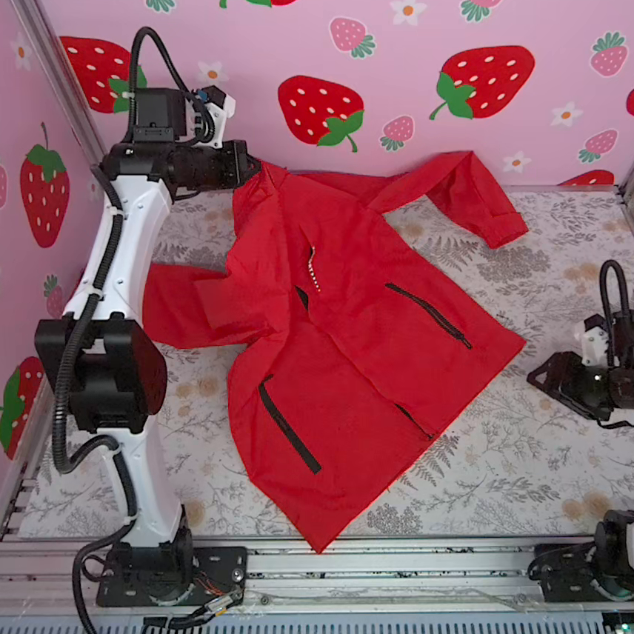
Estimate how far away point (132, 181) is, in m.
0.60
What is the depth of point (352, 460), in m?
0.85
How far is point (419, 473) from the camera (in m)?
0.84
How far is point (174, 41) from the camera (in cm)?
99.2
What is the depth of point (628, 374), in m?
0.65
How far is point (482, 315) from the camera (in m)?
1.00
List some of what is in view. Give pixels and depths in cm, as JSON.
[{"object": "aluminium front rail frame", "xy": [456, 595], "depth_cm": 74.0}]
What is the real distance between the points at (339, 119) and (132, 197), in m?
0.62
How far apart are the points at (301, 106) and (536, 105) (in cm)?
47.9
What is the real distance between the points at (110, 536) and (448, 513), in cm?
46.7
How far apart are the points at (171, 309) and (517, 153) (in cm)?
80.1
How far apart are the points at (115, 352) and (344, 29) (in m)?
0.72
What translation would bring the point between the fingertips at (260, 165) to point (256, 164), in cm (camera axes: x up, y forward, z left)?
0.0, -1.5, 0.4
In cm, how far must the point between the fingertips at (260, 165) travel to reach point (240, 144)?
10.3
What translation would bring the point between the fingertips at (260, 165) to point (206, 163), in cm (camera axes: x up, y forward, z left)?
-1.4, -12.2, 5.5
